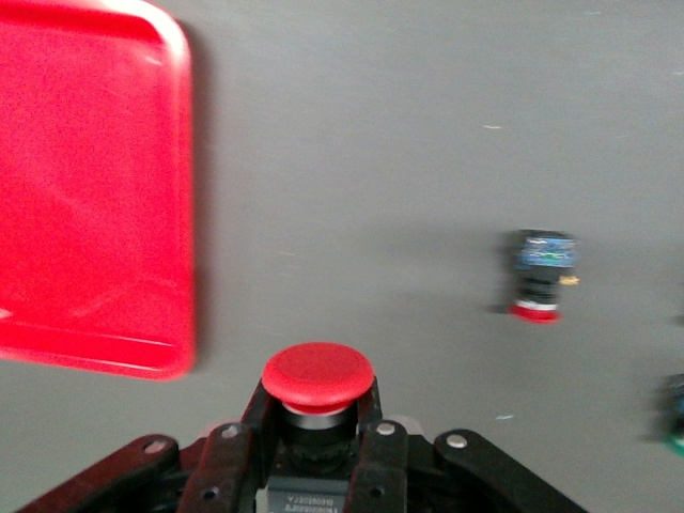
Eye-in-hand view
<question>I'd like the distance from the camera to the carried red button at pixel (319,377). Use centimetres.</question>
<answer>Somewhere near 14.0 cm.</answer>
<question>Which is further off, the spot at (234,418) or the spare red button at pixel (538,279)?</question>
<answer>It's the spot at (234,418).</answer>
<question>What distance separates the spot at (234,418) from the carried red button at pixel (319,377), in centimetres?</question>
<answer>They're about 35.8 cm apart.</answer>
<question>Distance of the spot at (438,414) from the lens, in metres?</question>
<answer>Somewhere near 0.432 m.</answer>
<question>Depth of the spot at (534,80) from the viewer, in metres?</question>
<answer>Roughly 0.324 m.</answer>
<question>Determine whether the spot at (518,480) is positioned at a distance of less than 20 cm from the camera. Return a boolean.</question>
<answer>true</answer>
